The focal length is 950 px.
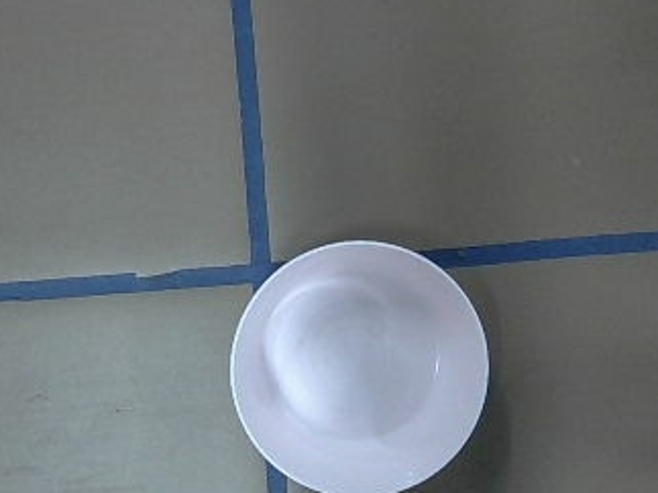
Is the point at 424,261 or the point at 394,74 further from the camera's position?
the point at 394,74

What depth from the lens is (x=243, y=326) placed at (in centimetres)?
44.5

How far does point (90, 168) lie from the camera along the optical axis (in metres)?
0.481

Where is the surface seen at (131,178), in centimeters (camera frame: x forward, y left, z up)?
(48.2, 10.0, 3.4)

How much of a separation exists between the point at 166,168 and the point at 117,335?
0.089m

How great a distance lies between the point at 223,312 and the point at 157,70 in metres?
0.126

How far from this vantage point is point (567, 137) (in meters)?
0.485

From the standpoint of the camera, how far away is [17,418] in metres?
0.484

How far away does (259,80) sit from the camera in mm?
480

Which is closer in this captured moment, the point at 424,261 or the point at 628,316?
the point at 424,261

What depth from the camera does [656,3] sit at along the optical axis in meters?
0.482

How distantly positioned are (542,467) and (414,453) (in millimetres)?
78

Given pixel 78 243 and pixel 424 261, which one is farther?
pixel 78 243

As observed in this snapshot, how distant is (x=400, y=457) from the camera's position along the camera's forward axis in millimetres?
463

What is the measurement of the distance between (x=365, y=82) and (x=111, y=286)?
165 millimetres

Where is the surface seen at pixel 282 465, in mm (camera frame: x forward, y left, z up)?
(442, 22, -102)

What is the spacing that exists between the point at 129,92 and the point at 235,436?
0.183 metres

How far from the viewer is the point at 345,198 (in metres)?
0.484

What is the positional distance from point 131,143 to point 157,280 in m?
0.070

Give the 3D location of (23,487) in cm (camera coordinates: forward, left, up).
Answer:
(48.6, 15.7, -12.4)

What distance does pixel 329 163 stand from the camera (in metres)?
0.483
